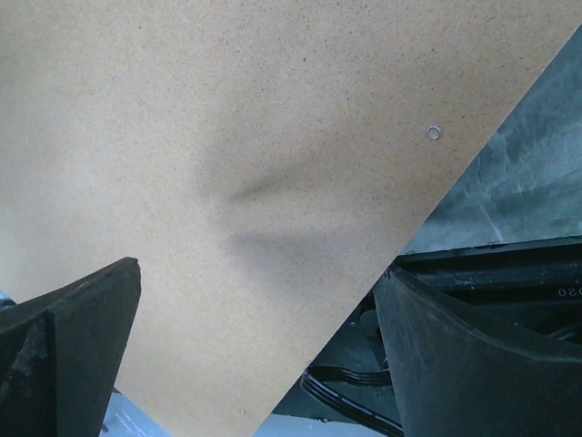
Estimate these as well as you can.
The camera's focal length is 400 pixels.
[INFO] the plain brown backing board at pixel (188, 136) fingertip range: 5.8 cm
